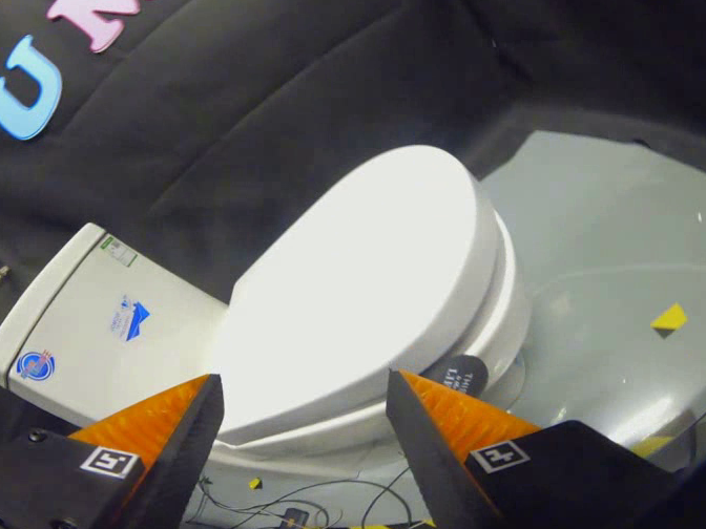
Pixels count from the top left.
camera to the spot at pixel (491, 165) distance pls
[cm] Leave out the unit.
92.5
Which one is more in the foreground, the spot at pixel (194, 189) or the spot at pixel (572, 274)?
spot at pixel (572, 274)
What is the distance between the camera and the spot at pixel (333, 19)? [cm] Leave out the unit.
60.2
What is the depth value of the spot at pixel (460, 12)? [cm] Leave out the unit.
63.1
which one is more distant the spot at pixel (252, 85) or the spot at pixel (172, 276)
spot at pixel (252, 85)
